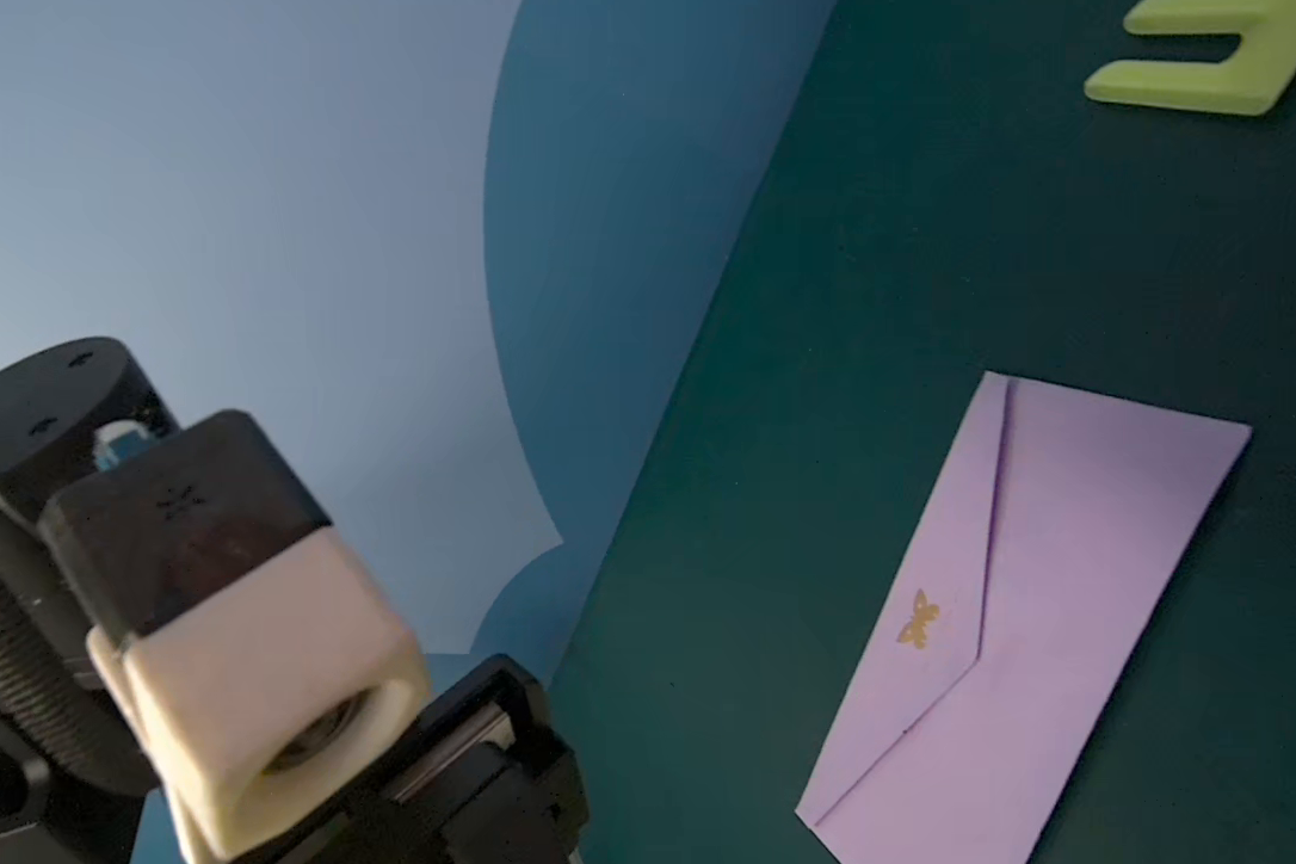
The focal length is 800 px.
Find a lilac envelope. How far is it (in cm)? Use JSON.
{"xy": [1075, 486], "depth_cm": 32.2}
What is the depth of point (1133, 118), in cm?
34.2
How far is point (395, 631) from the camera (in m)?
0.109
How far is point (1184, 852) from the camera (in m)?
0.259
